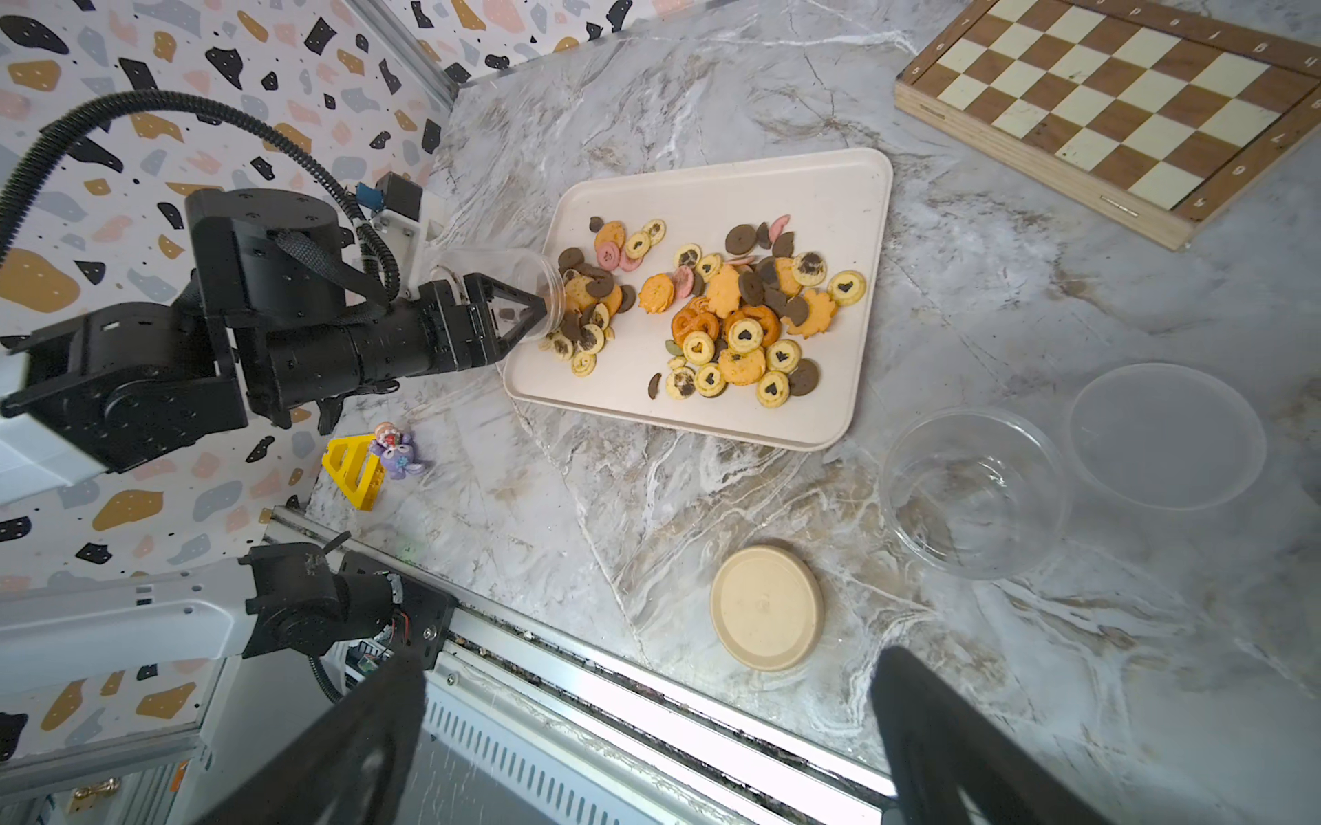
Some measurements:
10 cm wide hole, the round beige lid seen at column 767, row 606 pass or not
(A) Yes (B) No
(A) Yes
